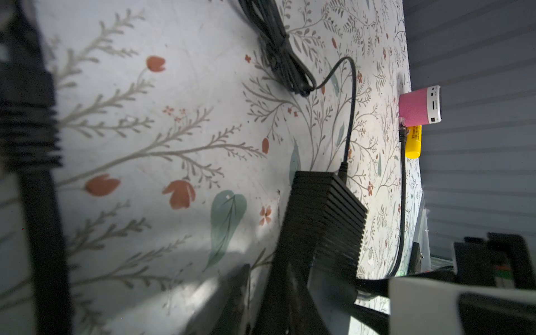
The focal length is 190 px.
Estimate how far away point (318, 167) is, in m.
0.151
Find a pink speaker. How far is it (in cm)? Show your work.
Pixel: (417, 105)
Edge pixels: (418, 90), (422, 124)
Span in pixels = √((422 − 418)² + (124 − 90)²) = 34 px
True span ≈ 6.0 cm
Distance = focal length × true span / span in pixels = 190 × 6.0 / 34 = 33.5 cm
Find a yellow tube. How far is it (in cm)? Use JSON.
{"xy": [413, 141], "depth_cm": 37.3}
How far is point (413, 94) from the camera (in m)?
0.347
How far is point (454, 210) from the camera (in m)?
0.554
